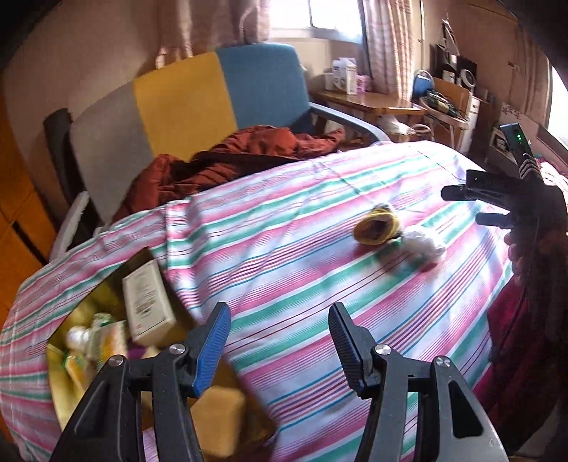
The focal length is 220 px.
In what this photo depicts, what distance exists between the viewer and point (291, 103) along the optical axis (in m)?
0.849

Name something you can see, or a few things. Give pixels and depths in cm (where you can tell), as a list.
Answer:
- yellow sponge-like block [220,415]: 11.6 cm
- wad [426,245]: 25.7 cm
- rust-red jacket [231,156]: 51.7 cm
- cream carton [149,302]: 20.7 cm
- open yellow box [60,387]
- wooden side table [369,102]: 85.1 cm

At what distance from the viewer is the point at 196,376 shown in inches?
2.63

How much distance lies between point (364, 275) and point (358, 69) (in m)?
1.604

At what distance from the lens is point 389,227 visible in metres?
0.264

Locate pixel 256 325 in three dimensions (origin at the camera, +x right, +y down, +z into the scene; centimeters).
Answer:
(-2.5, 8.7, 23.6)

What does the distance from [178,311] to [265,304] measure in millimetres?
101

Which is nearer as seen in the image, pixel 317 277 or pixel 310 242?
pixel 317 277

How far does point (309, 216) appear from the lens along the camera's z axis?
1.160ft

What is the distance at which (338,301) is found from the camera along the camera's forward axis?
248mm

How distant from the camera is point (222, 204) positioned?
0.395 meters

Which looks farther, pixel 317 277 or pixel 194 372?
pixel 317 277

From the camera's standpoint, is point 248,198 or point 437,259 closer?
point 437,259

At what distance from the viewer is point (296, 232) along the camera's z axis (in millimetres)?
332

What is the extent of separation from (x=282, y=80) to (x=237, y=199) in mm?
772

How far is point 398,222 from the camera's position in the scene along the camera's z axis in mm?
268

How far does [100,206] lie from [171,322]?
0.955 metres

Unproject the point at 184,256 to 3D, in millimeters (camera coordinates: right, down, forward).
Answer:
(-152, 13, 327)
